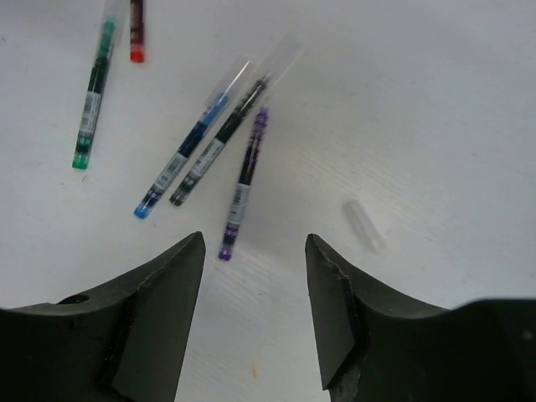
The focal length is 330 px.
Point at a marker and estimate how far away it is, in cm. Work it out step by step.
Pixel: (239, 204)
Edges: (223, 259), (266, 106)
Size in the image = √((266 - 223)² + (259 - 106)²) = 159 px
Actual size ≈ 11.6 cm
Depth = focal length × actual size / size in the image = 330 × 11.6 / 159 = 24.1 cm
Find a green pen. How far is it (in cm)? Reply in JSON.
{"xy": [112, 25], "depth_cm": 24.5}
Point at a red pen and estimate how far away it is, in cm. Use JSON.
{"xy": [135, 16], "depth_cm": 23.9}
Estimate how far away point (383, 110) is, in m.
0.236
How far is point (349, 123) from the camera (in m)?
0.238
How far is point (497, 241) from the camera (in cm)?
23.5
